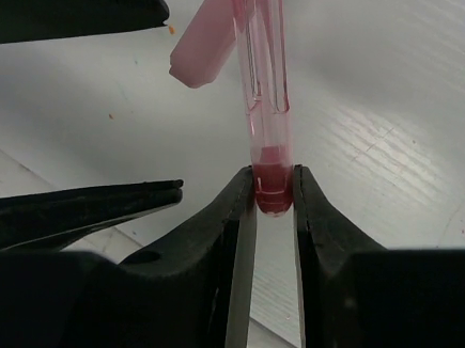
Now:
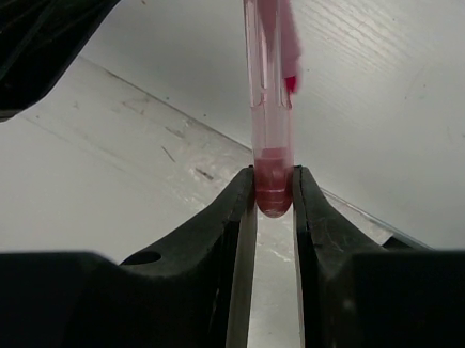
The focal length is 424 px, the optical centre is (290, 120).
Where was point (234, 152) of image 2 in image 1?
hidden
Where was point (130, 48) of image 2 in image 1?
[94, 171]
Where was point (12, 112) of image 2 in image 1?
moved
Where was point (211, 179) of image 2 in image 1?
hidden
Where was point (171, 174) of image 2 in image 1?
hidden
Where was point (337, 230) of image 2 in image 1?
on the gripper
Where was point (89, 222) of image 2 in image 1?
out of view
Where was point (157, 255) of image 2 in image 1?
on the gripper
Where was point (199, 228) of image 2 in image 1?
on the gripper
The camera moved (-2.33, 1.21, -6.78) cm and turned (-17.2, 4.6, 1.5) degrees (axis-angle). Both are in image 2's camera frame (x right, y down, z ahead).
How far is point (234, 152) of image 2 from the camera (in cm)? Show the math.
Match in image 1: hidden, so can't triangulate
Depth: about 36.3 cm
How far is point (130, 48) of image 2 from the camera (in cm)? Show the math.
Match in image 1: (94, 171)
Lens distortion: small
Corrected for the turn = (94, 171) rotated by (17.2, -4.6, -1.5) degrees = (49, 48)
Parallax in x = 49 - 130 = -81 px
Pixels from centre = 49 - 290 = -241 px
Depth = (focal length * move right - pixels from centre * move ahead) / parallax = (424 * (-2.33) - (-241) * (-6.78)) / (-81) = (-987.92 - 1633.98) / (-81) = -2621.9 / (-81) = 32.4 cm
